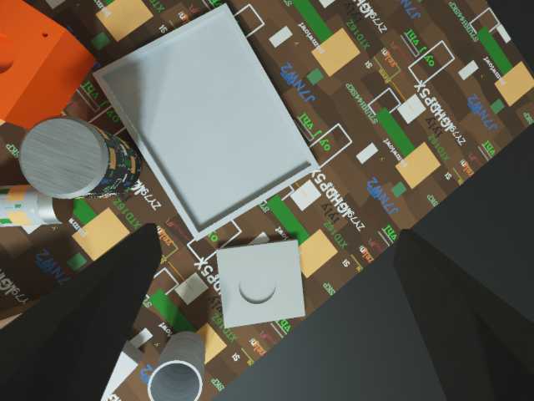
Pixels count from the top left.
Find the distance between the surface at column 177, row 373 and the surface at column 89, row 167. 27 cm.
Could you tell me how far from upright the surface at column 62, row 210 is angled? 0 degrees.
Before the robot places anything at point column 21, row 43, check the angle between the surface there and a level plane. 0 degrees.
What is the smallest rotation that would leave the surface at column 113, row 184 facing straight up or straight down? 90 degrees.
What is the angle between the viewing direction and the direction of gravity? 7 degrees.
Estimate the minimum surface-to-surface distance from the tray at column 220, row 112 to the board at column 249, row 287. 2 cm.
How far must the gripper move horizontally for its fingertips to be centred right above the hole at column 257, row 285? 10 cm.
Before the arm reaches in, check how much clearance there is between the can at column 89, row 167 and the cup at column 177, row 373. 19 cm.
